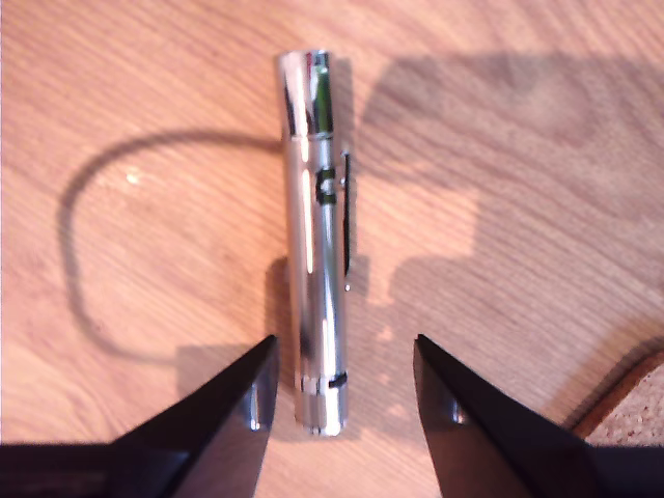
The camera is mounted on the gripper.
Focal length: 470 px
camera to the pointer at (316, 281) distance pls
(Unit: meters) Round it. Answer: Around 0.13 meters.
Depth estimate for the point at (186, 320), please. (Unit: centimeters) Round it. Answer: Around 15 centimeters.
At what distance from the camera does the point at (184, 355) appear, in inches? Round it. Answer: Around 6 inches.
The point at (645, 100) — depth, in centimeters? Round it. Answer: Around 15 centimeters.
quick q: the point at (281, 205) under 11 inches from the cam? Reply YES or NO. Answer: YES.
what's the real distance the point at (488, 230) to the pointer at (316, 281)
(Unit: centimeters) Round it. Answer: Around 6 centimeters.
